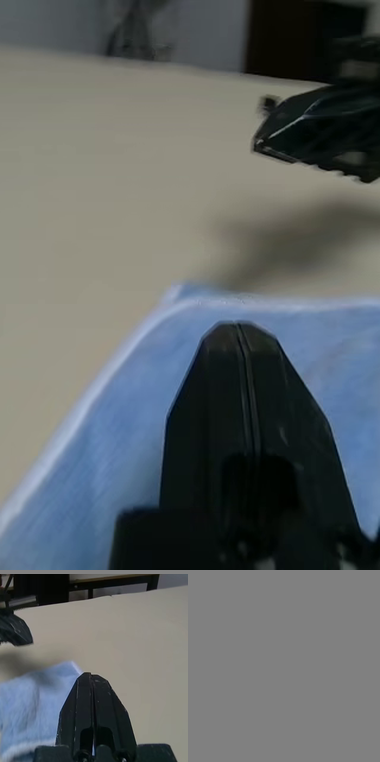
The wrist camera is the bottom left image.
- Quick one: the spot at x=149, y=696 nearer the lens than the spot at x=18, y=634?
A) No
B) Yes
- A)
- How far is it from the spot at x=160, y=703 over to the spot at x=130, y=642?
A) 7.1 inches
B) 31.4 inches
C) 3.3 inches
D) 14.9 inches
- A)
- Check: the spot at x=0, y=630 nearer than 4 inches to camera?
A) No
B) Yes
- A)
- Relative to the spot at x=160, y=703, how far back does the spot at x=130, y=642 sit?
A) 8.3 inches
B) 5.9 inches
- B)
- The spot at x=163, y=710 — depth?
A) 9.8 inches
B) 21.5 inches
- A)
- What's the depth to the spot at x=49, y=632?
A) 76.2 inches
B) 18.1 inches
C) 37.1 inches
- B)
